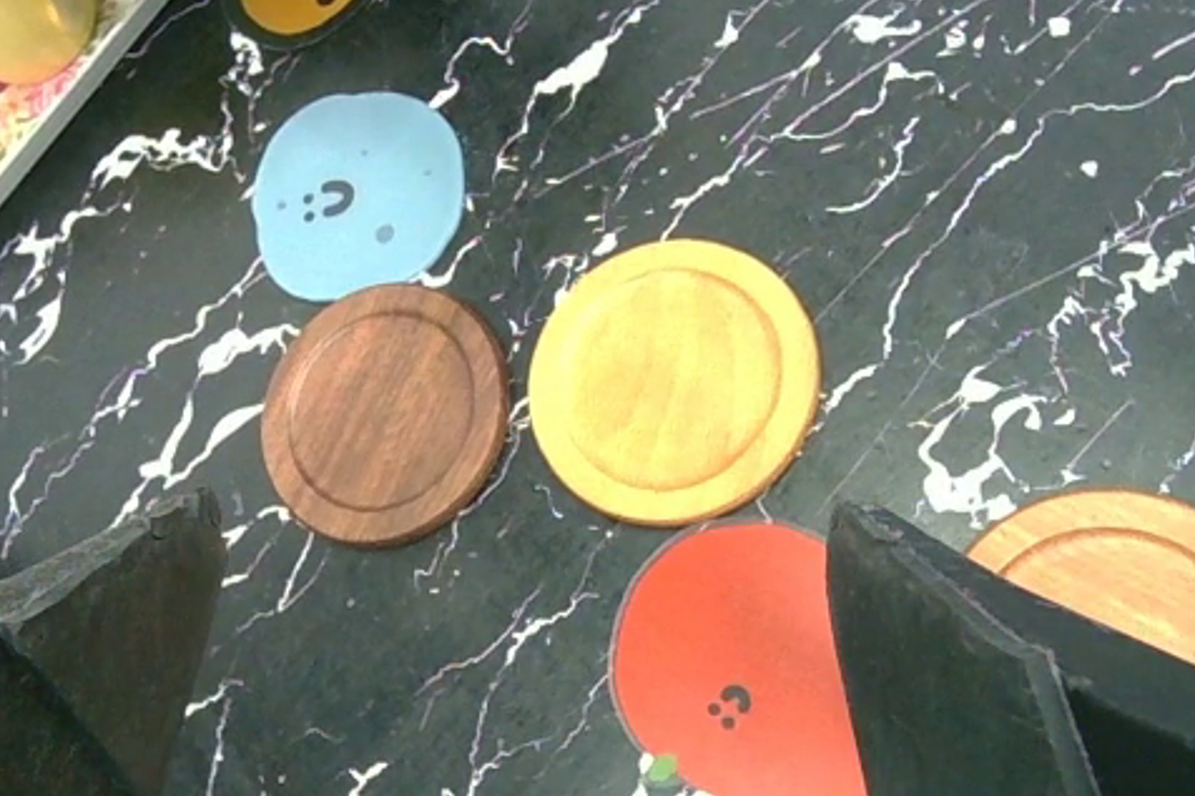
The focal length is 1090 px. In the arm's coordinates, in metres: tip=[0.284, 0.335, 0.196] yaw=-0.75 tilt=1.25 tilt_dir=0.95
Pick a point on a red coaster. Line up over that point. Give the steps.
Red coaster: at (729, 684)
Where the gripper would land: (749, 661)
Gap right in the image ≈ -0.007 m
Gap up in the image ≈ -0.006 m
Image right, in the arm's axes = (cos(yaw), sin(yaw)) = (cos(-0.75), sin(-0.75)) = (0.732, -0.682)
Image up, in the arm's axes = (-sin(yaw), cos(yaw)) = (0.682, 0.732)
Move = gap right × image right + gap up × image up = -0.007 × (0.732, -0.682) + (-0.006) × (0.682, 0.732) = (-0.009, 0.000) m
New position = tip + move = (0.284, 0.335) + (-0.009, 0.000) = (0.275, 0.335) m
Distance to move = √((-0.009)² + 0.000²) = 0.009 m
Lined up to begin with (within 0.02 m)? 0.009 < 0.02, so yes
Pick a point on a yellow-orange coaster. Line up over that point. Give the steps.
Yellow-orange coaster: at (676, 357)
Where the gripper would land: (749, 661)
Gap right in the image ≈ -0.015 m
Gap up in the image ≈ 0.090 m
Image right, in the arm's axes = (cos(yaw), sin(yaw)) = (cos(-0.75), sin(-0.75)) = (0.732, -0.682)
Image up, in the arm's axes = (-sin(yaw), cos(yaw)) = (0.682, 0.732)
Move = gap right × image right + gap up × image up = -0.015 × (0.732, -0.682) + 0.090 × (0.682, 0.732) = (0.050, 0.076) m
New position = tip + move = (0.284, 0.335) + (0.050, 0.076) = (0.334, 0.411) m
Distance to move = √(0.050² + 0.076²) = 0.091 m
Lined up to begin with (within 0.02 m)? 0.091 ≥ 0.02, so no
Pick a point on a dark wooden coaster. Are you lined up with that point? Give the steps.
Dark wooden coaster: at (387, 398)
Where the gripper would land: (749, 661)
Gap right in the image ≈ -0.113 m
Gap up in the image ≈ 0.089 m
Image right, in the arm's axes = (cos(yaw), sin(yaw)) = (cos(-0.75), sin(-0.75)) = (0.732, -0.682)
Image up, in the arm's axes = (-sin(yaw), cos(yaw)) = (0.682, 0.732)
Move = gap right × image right + gap up × image up = -0.113 × (0.732, -0.682) + 0.089 × (0.682, 0.732) = (-0.022, 0.142) m
New position = tip + move = (0.284, 0.335) + (-0.022, 0.142) = (0.262, 0.477) m
Distance to move = √((-0.022)² + 0.142²) = 0.144 m
Lined up (within 0.02 m)? 0.144 ≥ 0.02, so no
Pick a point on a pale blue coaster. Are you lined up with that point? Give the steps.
Pale blue coaster: at (360, 189)
Where the gripper would land: (749, 661)
Gap right in the image ≈ -0.130 m
Gap up in the image ≈ 0.172 m
Image right, in the arm's axes = (cos(yaw), sin(yaw)) = (cos(-0.75), sin(-0.75)) = (0.732, -0.682)
Image up, in the arm's axes = (-sin(yaw), cos(yaw)) = (0.682, 0.732)
Move = gap right × image right + gap up × image up = -0.130 × (0.732, -0.682) + 0.172 × (0.682, 0.732) = (0.022, 0.215) m
New position = tip + move = (0.284, 0.335) + (0.022, 0.215) = (0.306, 0.550) m
Distance to move = √(0.022² + 0.215²) = 0.216 m
Lined up (within 0.02 m)? 0.216 ≥ 0.02, so no
